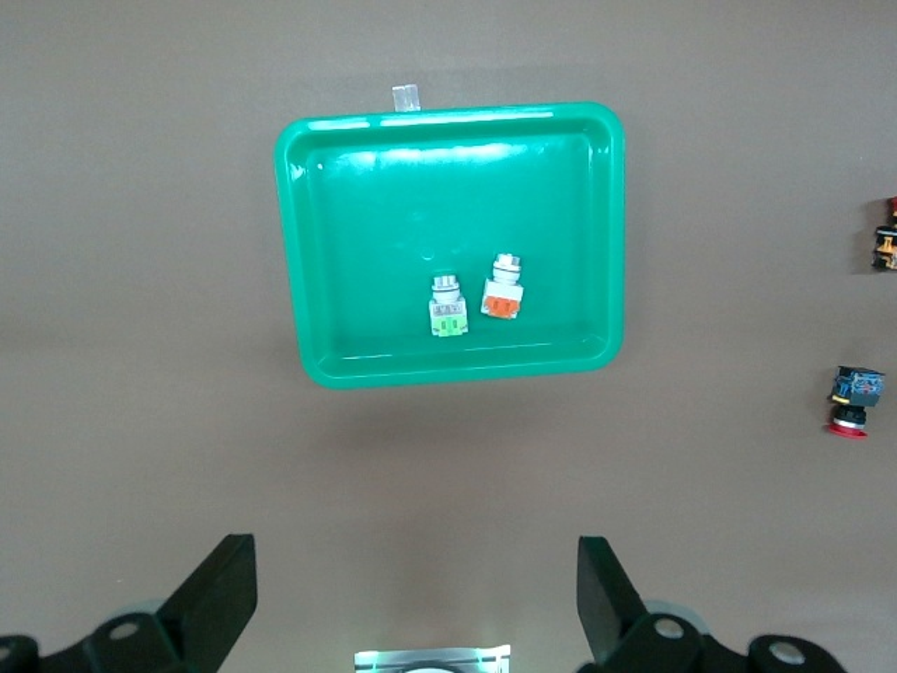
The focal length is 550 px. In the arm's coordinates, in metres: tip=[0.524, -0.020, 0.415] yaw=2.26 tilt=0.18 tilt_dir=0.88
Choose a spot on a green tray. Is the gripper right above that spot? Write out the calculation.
Green tray: at (397, 199)
Going straight down, the gripper lands at: (428, 296)
Error right in the image: about -0.029 m
Error up in the image: about 0.099 m
Image right, in the arm's axes = (cos(yaw), sin(yaw)) = (cos(2.26), sin(2.26)) = (-0.636, 0.772)
Image up, in the arm's axes = (-sin(yaw), cos(yaw)) = (-0.772, -0.636)
Move = error right * image right + error up * image up = -0.029 * (-0.636, 0.772) + 0.099 * (-0.772, -0.636) = (-0.058, -0.085) m
Target = tip + move = (0.524, -0.020) + (-0.058, -0.085) = (0.466, -0.105) m
Distance to move = sqrt((-0.058)^2 + (-0.085)^2) = 0.103 m
Lined up (within 0.02 m)? 0.103 >= 0.02, so no
